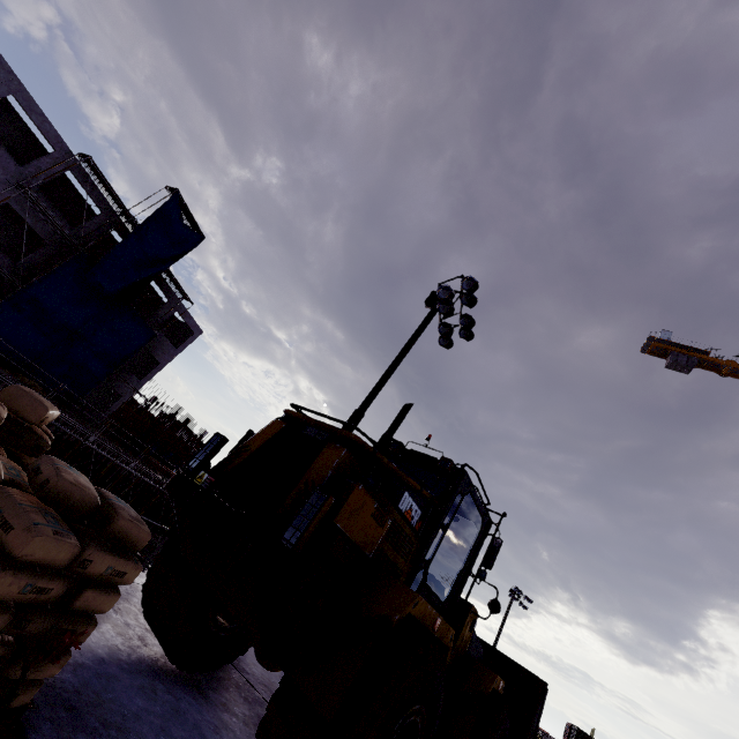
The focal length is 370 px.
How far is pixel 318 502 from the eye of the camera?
10.5 feet

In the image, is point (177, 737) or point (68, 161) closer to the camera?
point (177, 737)

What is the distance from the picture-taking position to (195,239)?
97.5ft

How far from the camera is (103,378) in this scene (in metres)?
27.6

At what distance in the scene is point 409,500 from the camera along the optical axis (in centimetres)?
489

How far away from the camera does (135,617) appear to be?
5.03m

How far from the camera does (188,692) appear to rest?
4266mm

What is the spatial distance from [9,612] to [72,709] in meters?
1.52

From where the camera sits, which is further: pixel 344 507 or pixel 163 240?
pixel 163 240

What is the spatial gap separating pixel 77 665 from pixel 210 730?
1567mm

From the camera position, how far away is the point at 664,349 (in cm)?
4938

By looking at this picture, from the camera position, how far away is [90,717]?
2947 mm

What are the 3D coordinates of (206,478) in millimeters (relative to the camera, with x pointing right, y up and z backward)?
(-1774, -1185, -4012)

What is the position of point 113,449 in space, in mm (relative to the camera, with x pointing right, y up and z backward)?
(-17402, -5460, -25141)

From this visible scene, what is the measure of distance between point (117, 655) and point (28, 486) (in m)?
2.61

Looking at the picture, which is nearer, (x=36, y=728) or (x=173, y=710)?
(x=36, y=728)

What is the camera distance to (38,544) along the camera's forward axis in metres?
2.11

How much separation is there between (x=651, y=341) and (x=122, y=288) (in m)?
60.1

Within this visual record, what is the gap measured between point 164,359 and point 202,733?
34.1 m

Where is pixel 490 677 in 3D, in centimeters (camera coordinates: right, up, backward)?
(194, -495, -594)

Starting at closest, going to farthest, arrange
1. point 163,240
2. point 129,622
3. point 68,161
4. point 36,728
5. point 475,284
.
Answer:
point 36,728 < point 129,622 < point 475,284 < point 68,161 < point 163,240

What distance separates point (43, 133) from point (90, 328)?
11729 millimetres

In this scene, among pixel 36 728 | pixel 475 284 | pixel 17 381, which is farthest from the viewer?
pixel 17 381
